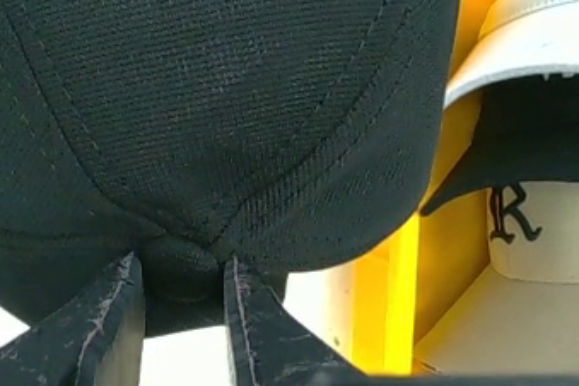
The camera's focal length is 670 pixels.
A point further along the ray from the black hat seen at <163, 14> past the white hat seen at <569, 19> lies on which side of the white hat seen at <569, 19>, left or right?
right
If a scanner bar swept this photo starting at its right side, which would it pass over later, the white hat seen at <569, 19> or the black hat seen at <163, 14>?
the black hat
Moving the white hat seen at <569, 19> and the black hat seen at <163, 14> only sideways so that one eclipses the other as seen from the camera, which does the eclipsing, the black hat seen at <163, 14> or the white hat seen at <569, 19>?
the black hat
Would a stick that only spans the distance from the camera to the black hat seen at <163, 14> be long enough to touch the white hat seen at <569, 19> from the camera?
no
